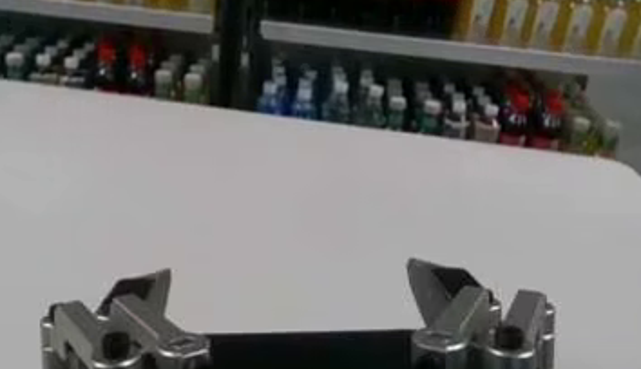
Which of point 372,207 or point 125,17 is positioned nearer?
point 372,207

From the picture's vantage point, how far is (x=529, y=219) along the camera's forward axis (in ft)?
1.760

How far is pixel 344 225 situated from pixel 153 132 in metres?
0.224

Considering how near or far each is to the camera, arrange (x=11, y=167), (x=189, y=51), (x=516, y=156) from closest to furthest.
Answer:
(x=11, y=167), (x=516, y=156), (x=189, y=51)

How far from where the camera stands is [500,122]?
1.428m

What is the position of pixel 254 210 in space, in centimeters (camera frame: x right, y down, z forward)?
(-5.5, 2.1, 48.8)

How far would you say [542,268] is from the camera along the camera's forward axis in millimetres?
475

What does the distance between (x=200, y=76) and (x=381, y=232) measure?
3.293ft

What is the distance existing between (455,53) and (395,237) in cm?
94.3

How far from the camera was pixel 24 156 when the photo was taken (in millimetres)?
508

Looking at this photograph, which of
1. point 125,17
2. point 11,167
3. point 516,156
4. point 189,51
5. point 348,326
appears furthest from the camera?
point 189,51

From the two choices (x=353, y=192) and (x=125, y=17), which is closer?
(x=353, y=192)

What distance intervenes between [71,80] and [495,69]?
1.062 meters

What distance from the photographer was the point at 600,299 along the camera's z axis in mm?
450

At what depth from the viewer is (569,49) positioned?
135.9 centimetres

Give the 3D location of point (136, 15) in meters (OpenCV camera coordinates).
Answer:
(-0.408, -0.375, 1.285)

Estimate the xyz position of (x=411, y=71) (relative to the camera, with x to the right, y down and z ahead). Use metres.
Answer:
(0.237, -0.299, 1.586)

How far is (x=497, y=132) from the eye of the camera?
1.414 m

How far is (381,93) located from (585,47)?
46.0 centimetres

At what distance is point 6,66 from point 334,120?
0.791 meters

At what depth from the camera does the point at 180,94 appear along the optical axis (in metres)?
1.433

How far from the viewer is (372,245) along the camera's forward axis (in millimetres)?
469

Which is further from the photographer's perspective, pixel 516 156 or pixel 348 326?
pixel 516 156
